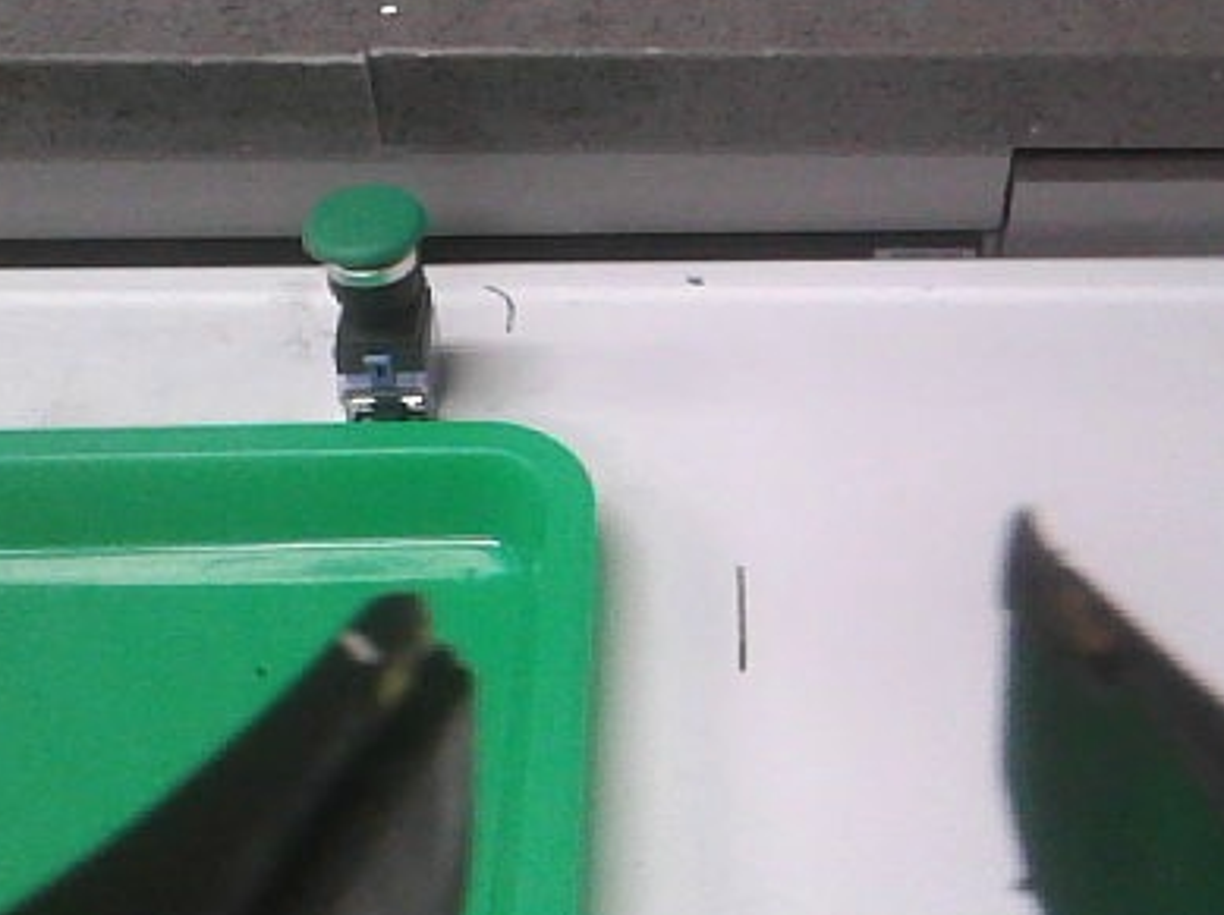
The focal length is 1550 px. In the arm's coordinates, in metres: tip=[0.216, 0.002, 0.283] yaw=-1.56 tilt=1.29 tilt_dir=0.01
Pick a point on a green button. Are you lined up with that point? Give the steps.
Green button: at (360, 227)
Where the gripper would land if lowered vertically: below the picture
Gap right in the picture: about -0.114 m
Gap up in the picture: about 0.318 m
Picture right, in the arm's axes = (cos(yaw), sin(yaw)) = (cos(-1.56), sin(-1.56)) = (0.011, -1.000)
Picture up, in the arm's axes = (-sin(yaw), cos(yaw)) = (1.000, 0.011)
Move = gap right * picture right + gap up * picture up = -0.114 * (0.011, -1.000) + 0.318 * (1.000, 0.011) = (0.317, 0.117) m
New position = tip + move = (0.216, 0.002) + (0.317, 0.117) = (0.533, 0.119) m
Distance to move = sqrt(0.317^2 + 0.117^2) = 0.338 m
Lined up (within 0.02 m)? 0.338 >= 0.02, so no
